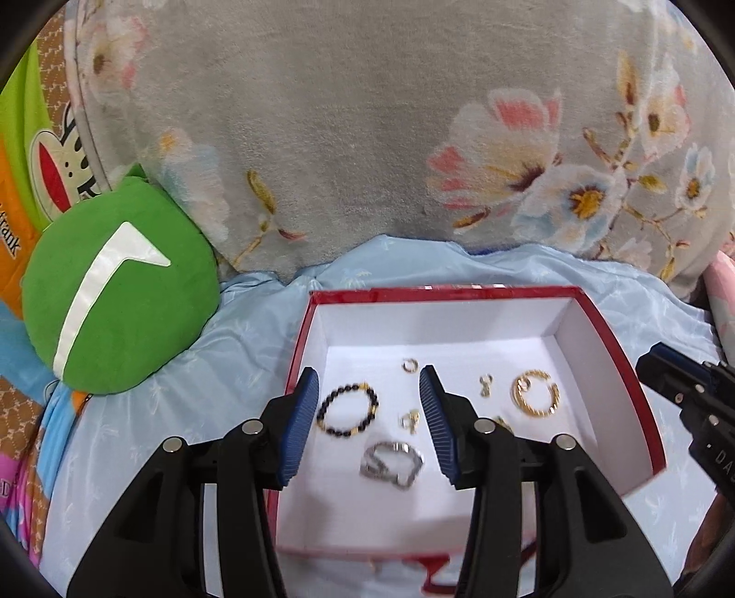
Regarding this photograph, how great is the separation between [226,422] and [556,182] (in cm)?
52.0

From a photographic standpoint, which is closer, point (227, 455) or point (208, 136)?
point (227, 455)

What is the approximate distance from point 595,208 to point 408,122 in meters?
0.326

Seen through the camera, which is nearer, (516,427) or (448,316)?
(516,427)

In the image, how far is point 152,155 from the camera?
273mm

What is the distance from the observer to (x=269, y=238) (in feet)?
1.315

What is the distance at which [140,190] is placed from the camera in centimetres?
30.3

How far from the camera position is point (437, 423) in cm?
9.0

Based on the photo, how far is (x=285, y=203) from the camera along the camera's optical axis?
351 mm

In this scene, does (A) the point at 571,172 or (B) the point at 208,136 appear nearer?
(B) the point at 208,136

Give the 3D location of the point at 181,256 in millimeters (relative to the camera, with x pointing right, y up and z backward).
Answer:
(-268, 60, -341)

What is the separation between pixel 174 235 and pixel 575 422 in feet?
1.897

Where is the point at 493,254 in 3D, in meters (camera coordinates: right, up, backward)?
(0.193, 0.067, -0.402)

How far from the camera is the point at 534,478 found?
2.39 inches

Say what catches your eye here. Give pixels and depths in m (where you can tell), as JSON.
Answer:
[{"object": "green round cushion", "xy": [120, 285]}, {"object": "bright printed bag", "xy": [27, 152]}, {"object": "silver chain bracelet", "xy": [393, 465]}, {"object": "grey floral blanket", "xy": [367, 115], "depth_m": 0.266}]

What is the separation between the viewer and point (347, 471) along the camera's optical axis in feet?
0.758

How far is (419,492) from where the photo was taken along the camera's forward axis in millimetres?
211

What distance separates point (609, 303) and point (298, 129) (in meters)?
0.517
